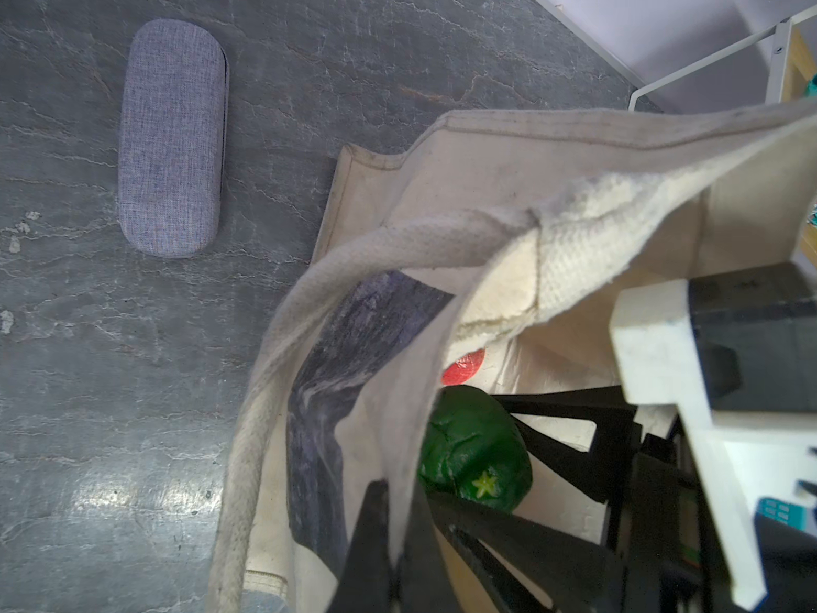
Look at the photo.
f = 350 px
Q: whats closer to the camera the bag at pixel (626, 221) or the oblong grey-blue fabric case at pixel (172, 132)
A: When the bag at pixel (626, 221) and the oblong grey-blue fabric case at pixel (172, 132) are compared by distance to the camera, the closer is the bag.
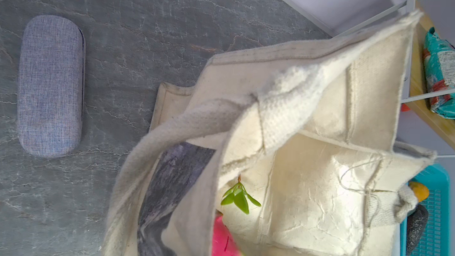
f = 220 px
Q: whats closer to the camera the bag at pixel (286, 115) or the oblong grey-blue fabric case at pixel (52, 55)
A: When the bag at pixel (286, 115) and the oblong grey-blue fabric case at pixel (52, 55) are compared by distance to the camera, the closer is the bag.
